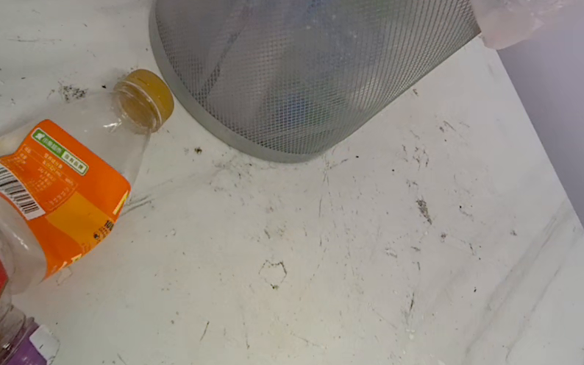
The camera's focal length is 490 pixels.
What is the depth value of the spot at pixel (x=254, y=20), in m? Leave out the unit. 0.329
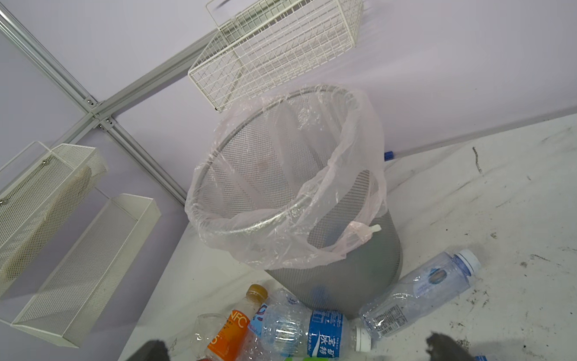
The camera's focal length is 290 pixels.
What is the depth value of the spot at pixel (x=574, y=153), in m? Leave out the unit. 0.468
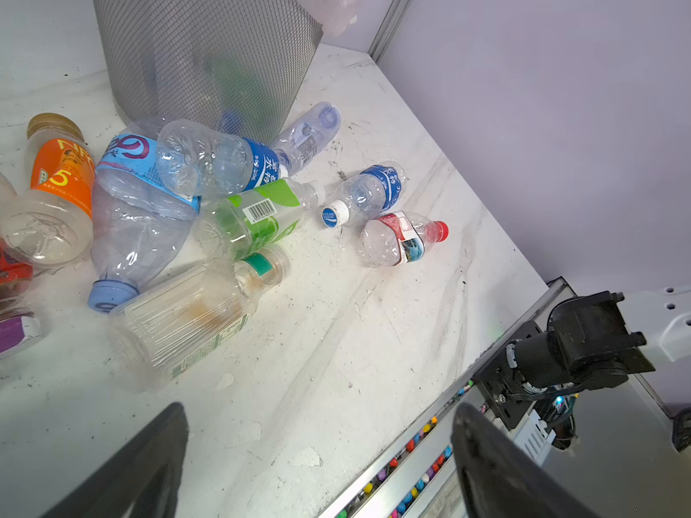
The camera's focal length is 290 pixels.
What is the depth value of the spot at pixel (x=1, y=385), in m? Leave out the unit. 0.186
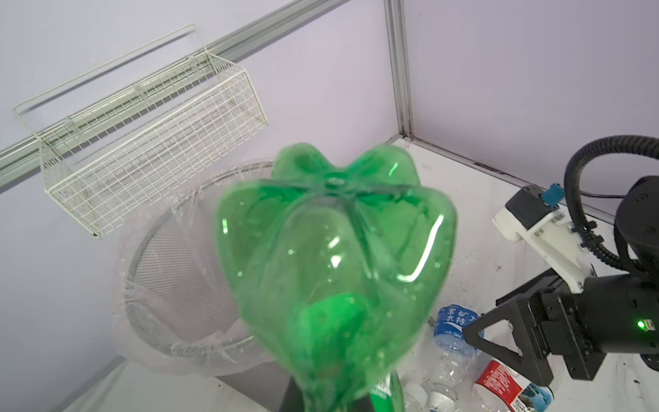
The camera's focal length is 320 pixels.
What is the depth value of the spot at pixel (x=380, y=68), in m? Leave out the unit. 0.804
